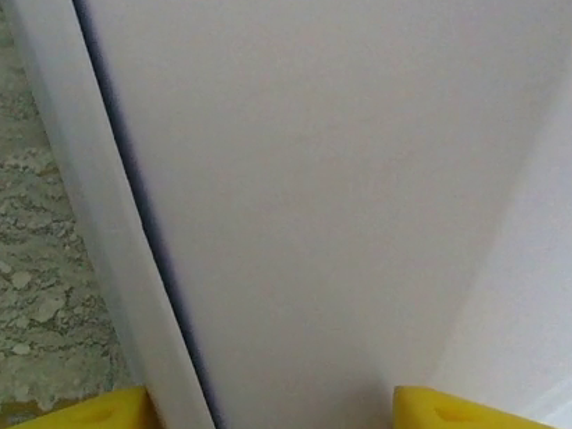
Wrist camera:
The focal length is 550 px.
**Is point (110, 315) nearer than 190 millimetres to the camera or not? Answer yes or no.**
yes

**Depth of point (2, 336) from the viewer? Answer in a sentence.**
Point (2, 336) has a depth from the camera of 101 millimetres.

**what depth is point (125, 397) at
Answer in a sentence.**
From the look of it, point (125, 397) is 84 millimetres from the camera.

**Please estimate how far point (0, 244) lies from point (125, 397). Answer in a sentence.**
The estimated distance from point (125, 397) to point (0, 244) is 41 millimetres.

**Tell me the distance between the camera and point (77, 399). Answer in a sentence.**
The distance between the lens and point (77, 399) is 108 millimetres.

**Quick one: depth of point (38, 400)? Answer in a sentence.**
From the viewpoint of this photo, point (38, 400) is 105 millimetres away.

